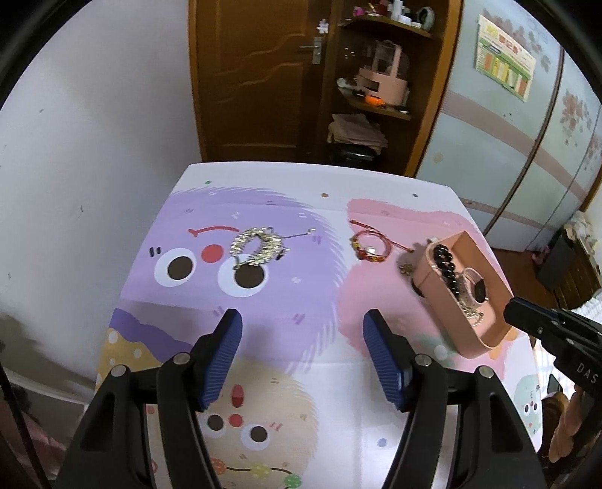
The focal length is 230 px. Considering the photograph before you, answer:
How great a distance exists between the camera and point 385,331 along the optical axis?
0.312 feet

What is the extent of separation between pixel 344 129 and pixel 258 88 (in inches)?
25.31

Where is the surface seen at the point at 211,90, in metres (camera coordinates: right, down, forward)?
(-0.588, -1.102, 1.176)

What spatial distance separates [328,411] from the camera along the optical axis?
0.199 metres

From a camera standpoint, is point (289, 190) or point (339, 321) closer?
point (339, 321)

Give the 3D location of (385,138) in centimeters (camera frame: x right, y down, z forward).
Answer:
(48.3, -65.7, 112.7)

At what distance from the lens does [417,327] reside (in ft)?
0.871

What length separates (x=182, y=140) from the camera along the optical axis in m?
1.217

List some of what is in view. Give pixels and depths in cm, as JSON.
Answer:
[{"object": "small dark trinket", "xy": [406, 269], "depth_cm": 32.1}]

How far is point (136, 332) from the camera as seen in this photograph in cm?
22.8

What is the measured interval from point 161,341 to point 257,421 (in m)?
0.144

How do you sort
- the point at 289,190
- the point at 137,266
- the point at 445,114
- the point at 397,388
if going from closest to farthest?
the point at 397,388 → the point at 137,266 → the point at 289,190 → the point at 445,114

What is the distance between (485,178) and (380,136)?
65.8cm

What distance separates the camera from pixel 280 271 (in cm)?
30.6

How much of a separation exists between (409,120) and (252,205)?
910 mm

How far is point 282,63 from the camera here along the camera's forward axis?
3.490 feet

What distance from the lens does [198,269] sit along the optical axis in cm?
29.7

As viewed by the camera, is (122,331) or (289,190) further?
(289,190)
